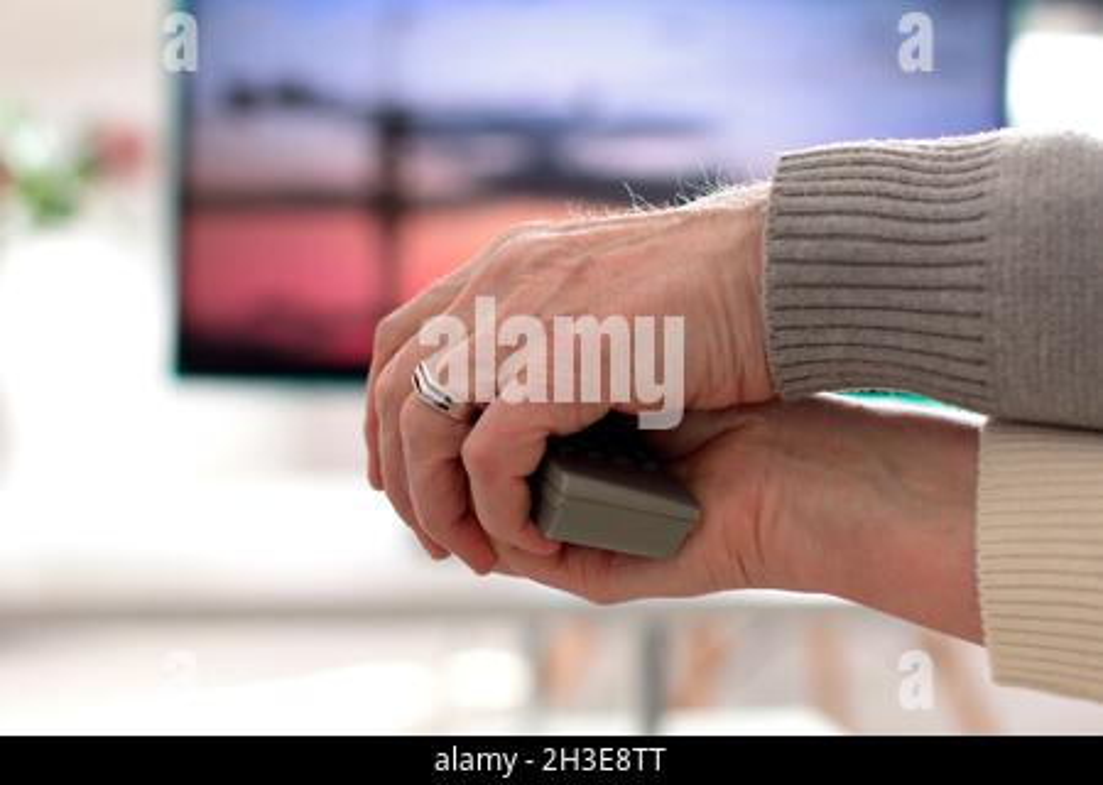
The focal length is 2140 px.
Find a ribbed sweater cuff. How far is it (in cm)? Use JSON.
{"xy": [881, 268], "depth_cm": 64.3}
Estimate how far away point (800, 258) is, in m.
0.645
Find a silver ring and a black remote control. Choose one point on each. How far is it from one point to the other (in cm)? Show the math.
Silver ring: at (439, 396), depth ~ 66.7 cm
Black remote control: at (611, 494), depth ~ 66.3 cm
Difference across the image ~ 6.1 cm
Depth difference = 66.7 - 66.3 = 0.4 cm
Total distance = sqrt(difference across the image**2 + depth difference**2) = sqrt(6.1**2 + 0.4**2) = 6.1 cm
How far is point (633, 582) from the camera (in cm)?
71.4
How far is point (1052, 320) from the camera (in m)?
0.618
